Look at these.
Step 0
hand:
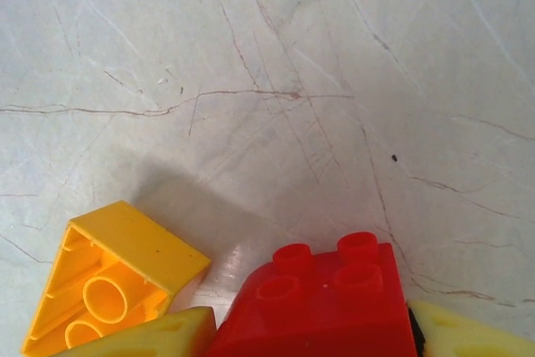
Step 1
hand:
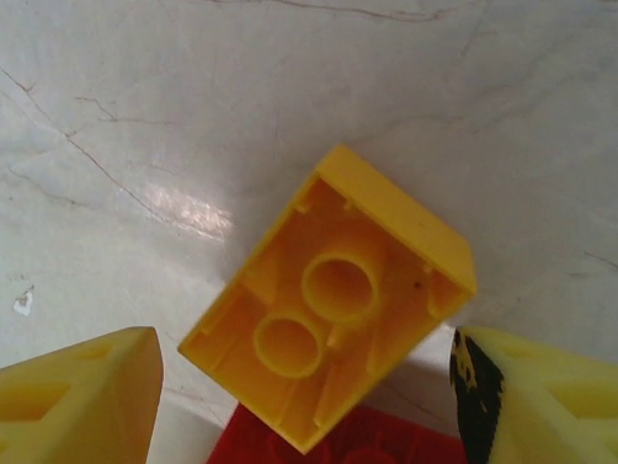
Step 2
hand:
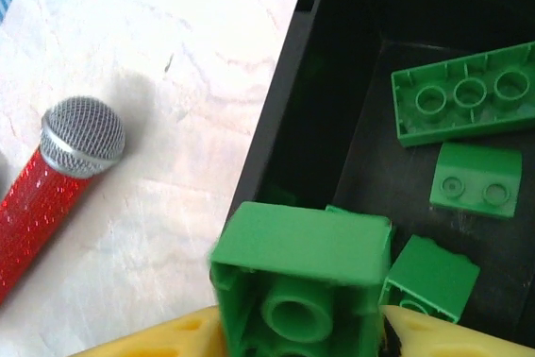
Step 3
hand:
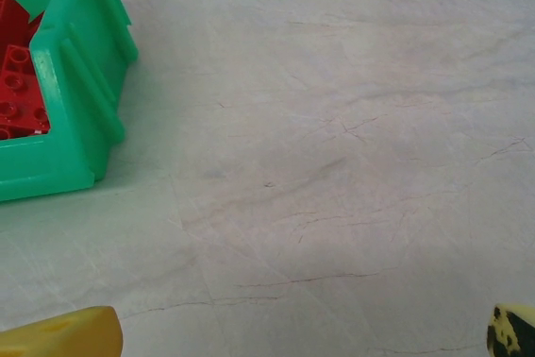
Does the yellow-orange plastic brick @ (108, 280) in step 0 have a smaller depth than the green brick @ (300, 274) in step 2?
No
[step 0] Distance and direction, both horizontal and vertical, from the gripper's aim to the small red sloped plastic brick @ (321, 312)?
0.3 cm right, 1.9 cm up
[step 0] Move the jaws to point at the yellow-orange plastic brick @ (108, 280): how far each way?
4.8 cm left, 1.1 cm up
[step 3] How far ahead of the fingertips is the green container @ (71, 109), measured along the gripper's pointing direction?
10.5 cm
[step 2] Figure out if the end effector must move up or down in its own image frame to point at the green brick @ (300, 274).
Up
